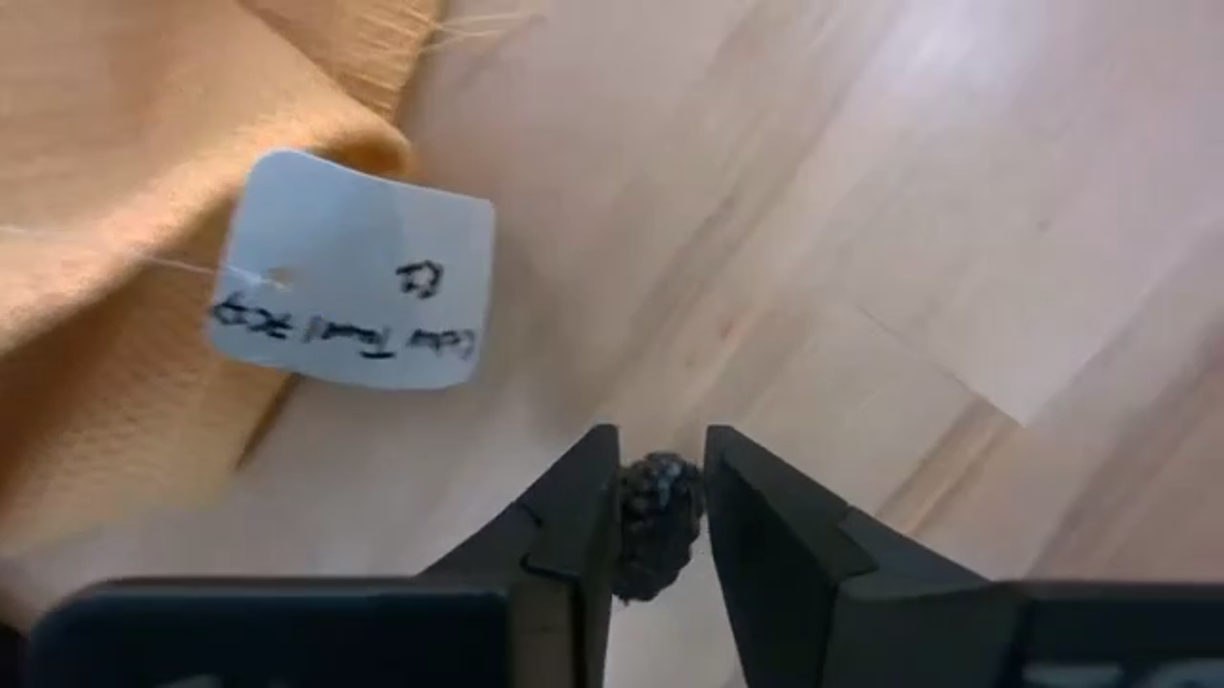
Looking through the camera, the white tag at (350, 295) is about 92 mm away.
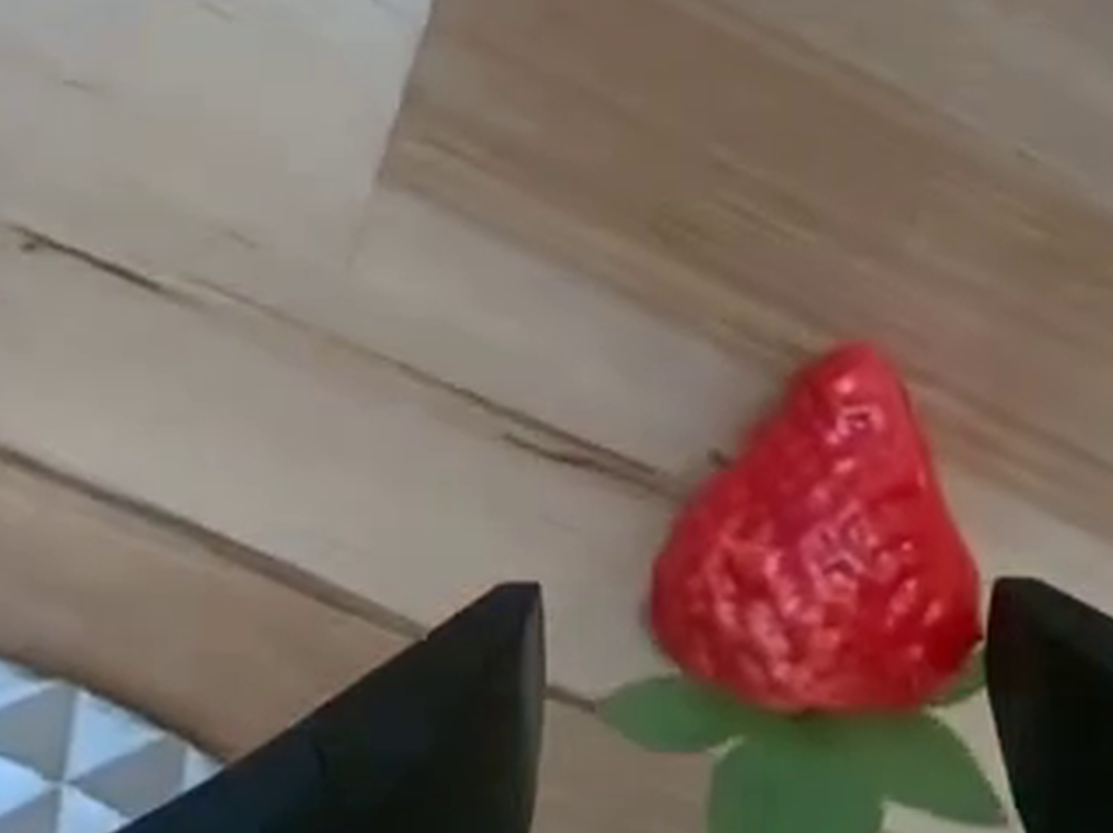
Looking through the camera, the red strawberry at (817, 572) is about 111 mm away.
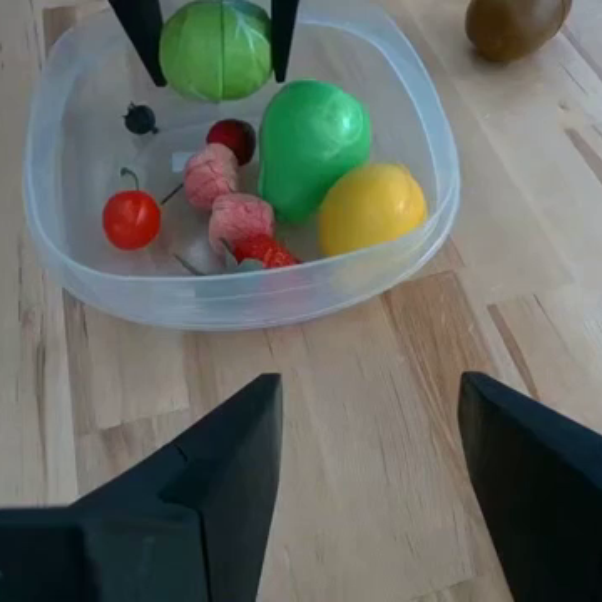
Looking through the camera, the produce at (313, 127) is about 226 mm away.
